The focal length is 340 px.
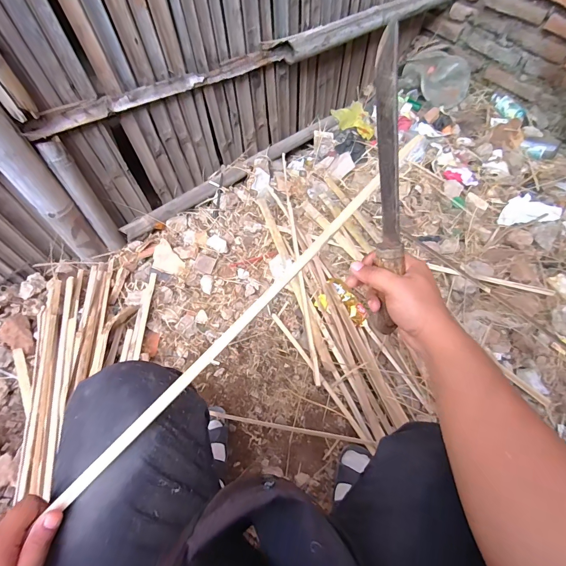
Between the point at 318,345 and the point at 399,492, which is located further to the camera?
the point at 318,345

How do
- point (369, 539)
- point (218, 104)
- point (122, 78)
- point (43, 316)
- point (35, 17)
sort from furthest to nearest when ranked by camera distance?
point (218, 104), point (43, 316), point (122, 78), point (35, 17), point (369, 539)

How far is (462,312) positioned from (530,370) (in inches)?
7.71

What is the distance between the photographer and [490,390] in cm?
30.8

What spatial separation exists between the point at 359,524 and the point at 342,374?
0.452 metres

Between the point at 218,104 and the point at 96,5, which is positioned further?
the point at 218,104

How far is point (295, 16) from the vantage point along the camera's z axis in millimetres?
917

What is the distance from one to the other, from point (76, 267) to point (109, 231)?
0.429 ft

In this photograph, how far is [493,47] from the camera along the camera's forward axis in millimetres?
1244

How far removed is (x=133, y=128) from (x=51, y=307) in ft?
1.597

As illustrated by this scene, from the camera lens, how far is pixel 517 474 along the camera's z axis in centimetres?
26.7

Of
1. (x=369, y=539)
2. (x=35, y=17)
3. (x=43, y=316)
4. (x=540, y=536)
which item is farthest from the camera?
(x=43, y=316)

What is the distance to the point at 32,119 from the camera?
67.5 centimetres

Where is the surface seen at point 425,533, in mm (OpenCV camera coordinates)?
(141, 249, 334)

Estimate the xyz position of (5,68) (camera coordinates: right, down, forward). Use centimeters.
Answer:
(-47.7, -37.0, 57.9)

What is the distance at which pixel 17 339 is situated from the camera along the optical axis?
811 mm

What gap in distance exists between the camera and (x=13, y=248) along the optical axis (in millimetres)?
865

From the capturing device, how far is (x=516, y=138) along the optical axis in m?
1.187

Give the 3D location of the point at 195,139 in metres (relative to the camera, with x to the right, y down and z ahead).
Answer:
(-0.247, -0.406, 0.953)

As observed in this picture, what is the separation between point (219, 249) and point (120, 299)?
289 mm

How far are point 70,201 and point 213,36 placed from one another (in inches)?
20.58

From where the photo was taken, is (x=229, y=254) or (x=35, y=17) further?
(x=229, y=254)

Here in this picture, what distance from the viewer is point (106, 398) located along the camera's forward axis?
39.9 cm
